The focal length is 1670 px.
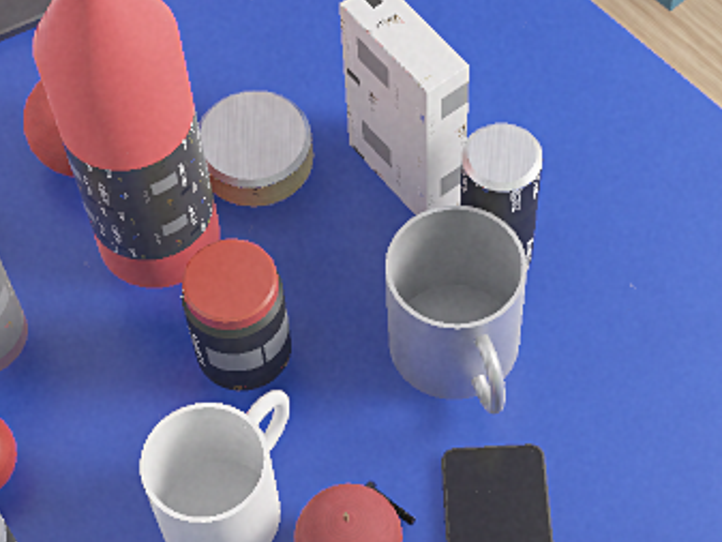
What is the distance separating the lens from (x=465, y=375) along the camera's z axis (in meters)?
1.117

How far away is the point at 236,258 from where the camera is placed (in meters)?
1.088

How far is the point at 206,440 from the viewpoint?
1.096 m

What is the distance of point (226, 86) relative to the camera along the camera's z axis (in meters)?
1.284

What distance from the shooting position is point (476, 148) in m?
1.088

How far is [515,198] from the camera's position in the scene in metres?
1.086
